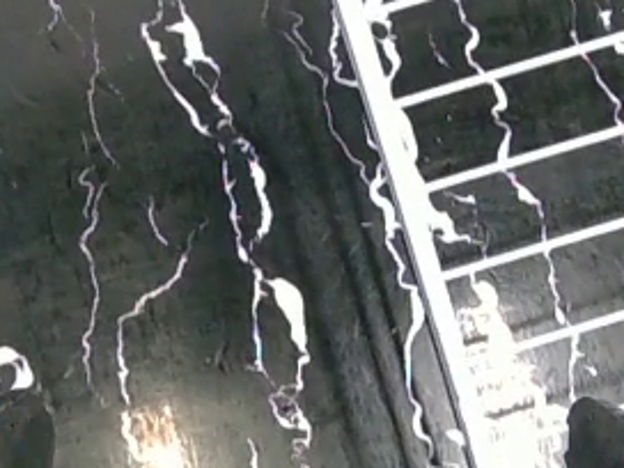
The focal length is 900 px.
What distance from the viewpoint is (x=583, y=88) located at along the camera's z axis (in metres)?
0.32

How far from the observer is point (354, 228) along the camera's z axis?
318 mm

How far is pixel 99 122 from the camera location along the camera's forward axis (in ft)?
1.04

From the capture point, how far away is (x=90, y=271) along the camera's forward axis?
0.32 metres

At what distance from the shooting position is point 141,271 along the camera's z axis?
0.32 m

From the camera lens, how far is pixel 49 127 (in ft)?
1.04

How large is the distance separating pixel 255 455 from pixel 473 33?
169mm

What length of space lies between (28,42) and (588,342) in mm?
225

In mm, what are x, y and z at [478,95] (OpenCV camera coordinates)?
(59, -49, 321)

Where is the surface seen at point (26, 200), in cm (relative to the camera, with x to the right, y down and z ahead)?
(-10.0, -1.1, 31.5)

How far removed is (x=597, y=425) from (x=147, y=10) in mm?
236

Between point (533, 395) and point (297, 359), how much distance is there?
86 mm

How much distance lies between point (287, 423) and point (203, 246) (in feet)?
0.23

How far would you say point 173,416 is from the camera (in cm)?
31.3

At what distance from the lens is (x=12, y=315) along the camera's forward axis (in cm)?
31.3

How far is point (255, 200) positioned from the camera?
31.7 centimetres

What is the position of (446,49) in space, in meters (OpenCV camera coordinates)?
(0.048, -0.065, 0.321)

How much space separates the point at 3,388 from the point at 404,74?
0.18 metres
